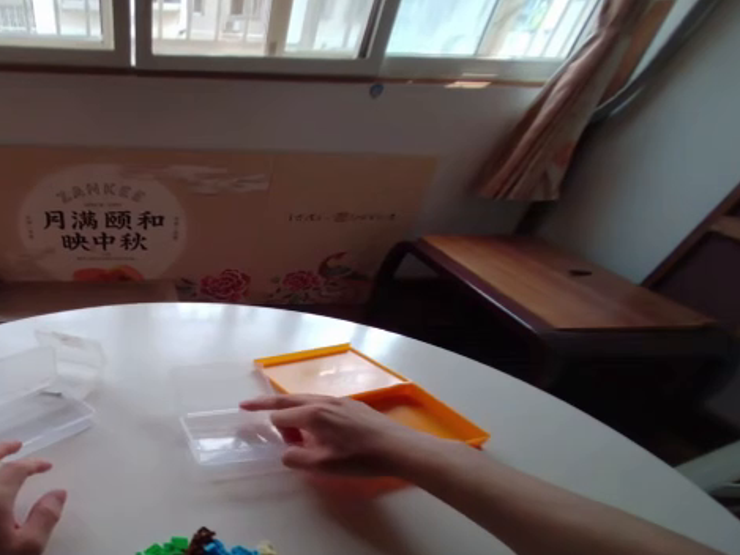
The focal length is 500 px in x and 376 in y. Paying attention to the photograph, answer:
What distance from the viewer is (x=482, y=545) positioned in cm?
35.3

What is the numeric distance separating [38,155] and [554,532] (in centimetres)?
181.3

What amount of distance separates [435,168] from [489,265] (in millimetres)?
557

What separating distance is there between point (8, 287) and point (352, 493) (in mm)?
1842

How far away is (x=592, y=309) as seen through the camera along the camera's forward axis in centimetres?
153.4

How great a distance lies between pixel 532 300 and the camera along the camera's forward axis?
1558 mm

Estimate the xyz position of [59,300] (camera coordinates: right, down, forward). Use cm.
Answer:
(-112.5, 7.4, 169.2)

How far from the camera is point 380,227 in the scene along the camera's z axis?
2.189 metres

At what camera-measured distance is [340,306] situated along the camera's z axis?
243.4cm

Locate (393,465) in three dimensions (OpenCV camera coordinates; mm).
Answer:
(20, 166, 344)

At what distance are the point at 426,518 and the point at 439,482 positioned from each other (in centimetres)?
6.5

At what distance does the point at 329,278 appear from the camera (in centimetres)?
227.7

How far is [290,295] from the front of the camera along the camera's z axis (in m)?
2.239

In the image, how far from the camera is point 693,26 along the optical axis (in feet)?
6.475

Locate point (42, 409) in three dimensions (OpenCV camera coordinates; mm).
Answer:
(-290, 154, 387)

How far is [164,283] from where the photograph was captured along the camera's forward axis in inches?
74.91
